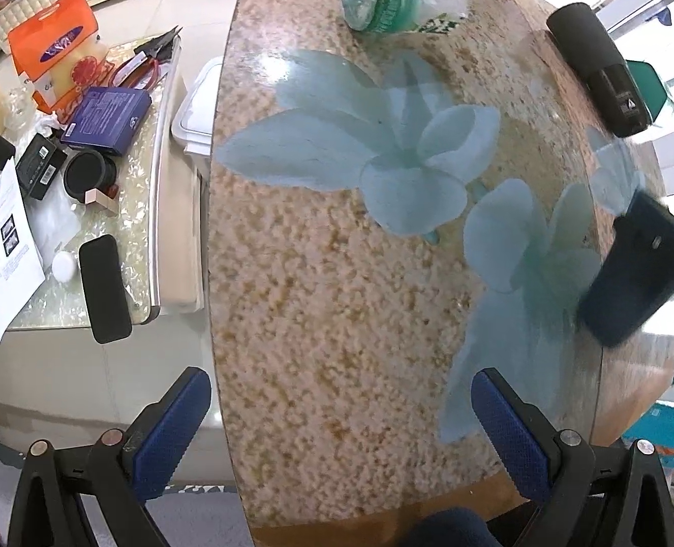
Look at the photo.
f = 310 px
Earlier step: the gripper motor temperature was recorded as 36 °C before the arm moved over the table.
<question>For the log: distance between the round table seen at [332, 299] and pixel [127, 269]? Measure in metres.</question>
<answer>0.398</answer>
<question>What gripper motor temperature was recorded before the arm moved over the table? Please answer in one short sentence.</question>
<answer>The recorded gripper motor temperature was 36 °C.</answer>
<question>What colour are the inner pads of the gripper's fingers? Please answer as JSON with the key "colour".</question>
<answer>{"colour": "blue"}</answer>
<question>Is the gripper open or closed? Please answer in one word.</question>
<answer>Open</answer>
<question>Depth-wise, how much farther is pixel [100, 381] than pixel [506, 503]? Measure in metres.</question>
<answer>0.592</answer>
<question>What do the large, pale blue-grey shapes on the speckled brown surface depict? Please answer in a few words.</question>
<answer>Flowers with large petals</answer>
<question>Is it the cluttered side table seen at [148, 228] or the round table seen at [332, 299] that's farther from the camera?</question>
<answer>cluttered side table</answer>
